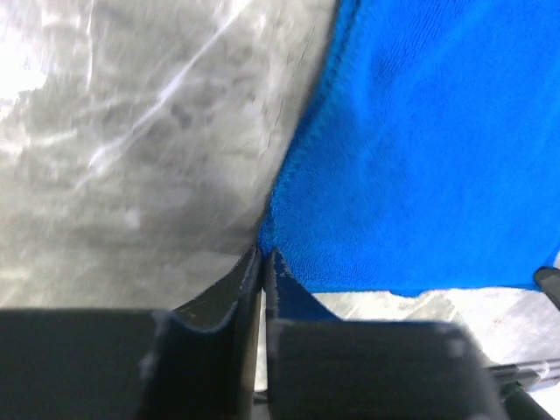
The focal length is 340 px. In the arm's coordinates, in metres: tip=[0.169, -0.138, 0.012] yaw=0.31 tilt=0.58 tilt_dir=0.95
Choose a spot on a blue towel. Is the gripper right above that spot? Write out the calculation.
Blue towel: pixel (416, 185)
Spot straight below the gripper: (261, 248)
Offset right in the image ≈ 0.084 m
Offset up in the image ≈ 0.014 m
Image right, in the arm's axes = (cos(yaw), sin(yaw)) = (cos(0.31), sin(0.31)) = (0.952, 0.305)
Image up, in the arm's axes = (-sin(yaw), cos(yaw)) = (-0.305, 0.952)
Move = offset right × image right + offset up × image up = 0.084 × (0.952, 0.305) + 0.014 × (-0.305, 0.952) = (0.076, 0.039) m
Target = tip + move = (0.169, -0.138) + (0.076, 0.039) = (0.245, -0.099) m
Length of the move = √(0.076² + 0.039²) = 0.085 m
Lined up (within 0.02 m)? 0.085 ≥ 0.02, so no
